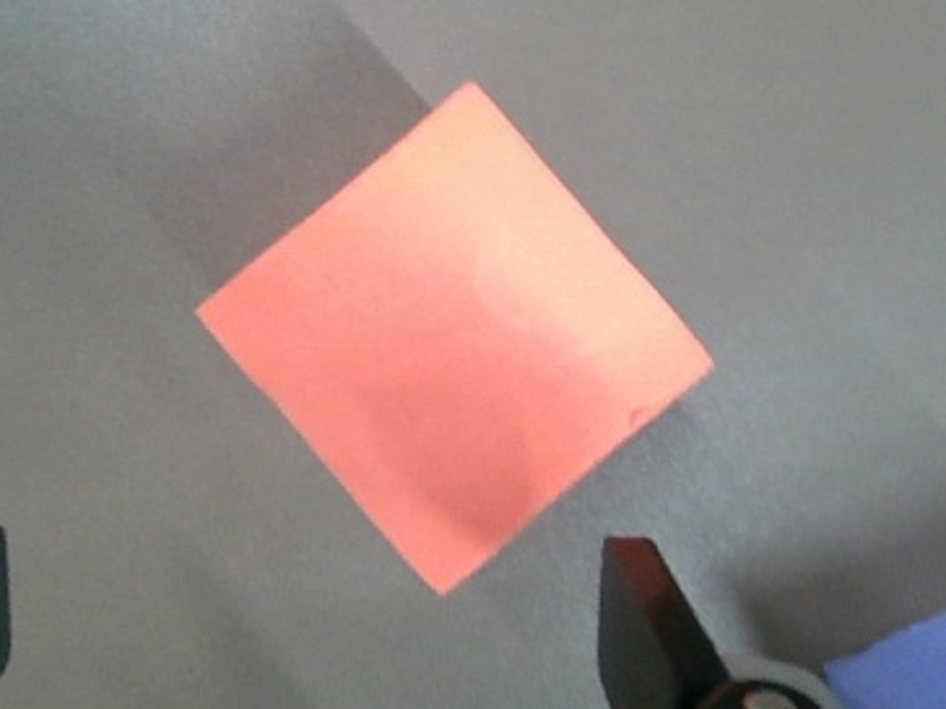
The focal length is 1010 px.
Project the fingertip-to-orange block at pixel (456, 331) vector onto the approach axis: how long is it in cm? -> ~0.9 centimetres
